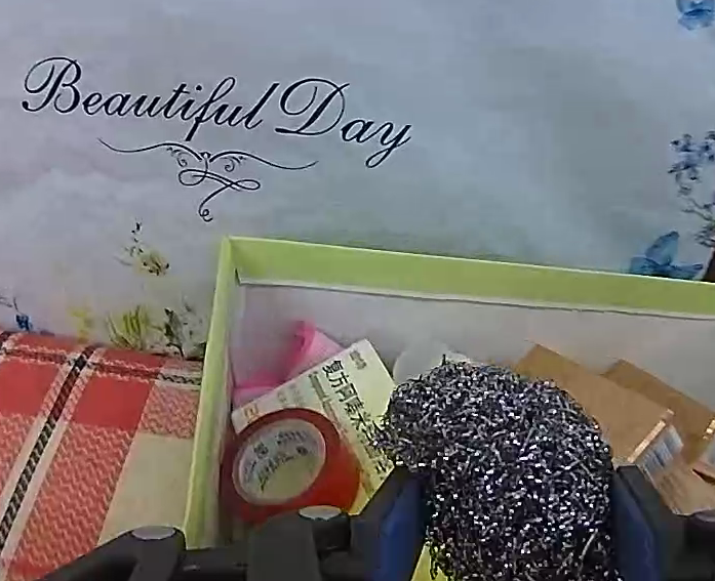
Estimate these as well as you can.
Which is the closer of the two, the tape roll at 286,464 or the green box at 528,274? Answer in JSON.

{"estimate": "tape roll"}

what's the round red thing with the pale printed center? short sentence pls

It's a roll of red tape.

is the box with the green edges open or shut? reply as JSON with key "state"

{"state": "open"}

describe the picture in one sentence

A gripper holds a shiny metallic scourer over a green-edged box containing a red tape roll, a small carton with Chinese text and some brown cardboard pieces, with a "Beautiful Day" floral backdrop and a red checked cloth around it.

